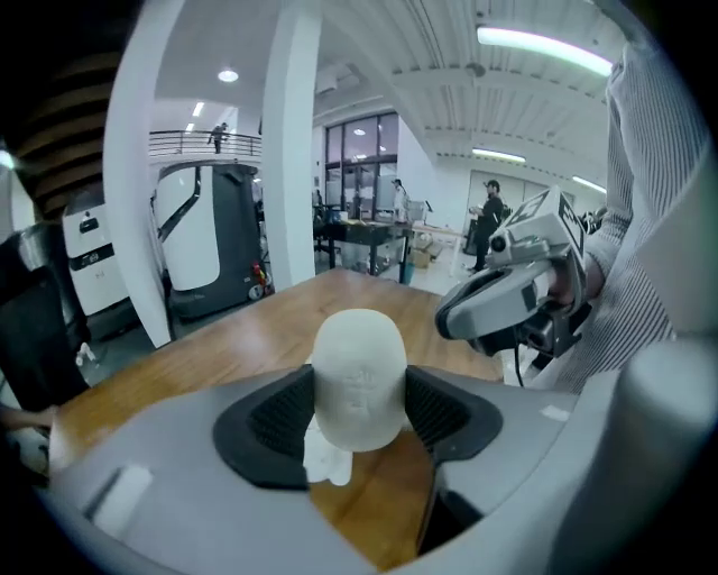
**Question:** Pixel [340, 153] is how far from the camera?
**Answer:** 231.7 in

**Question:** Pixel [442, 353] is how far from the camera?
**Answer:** 12.2 in

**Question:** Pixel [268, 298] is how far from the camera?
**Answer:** 18.3 in

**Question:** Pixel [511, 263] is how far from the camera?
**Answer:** 5.5 in

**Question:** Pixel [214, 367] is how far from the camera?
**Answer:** 9.3 in

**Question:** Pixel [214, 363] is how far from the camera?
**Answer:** 9.7 in

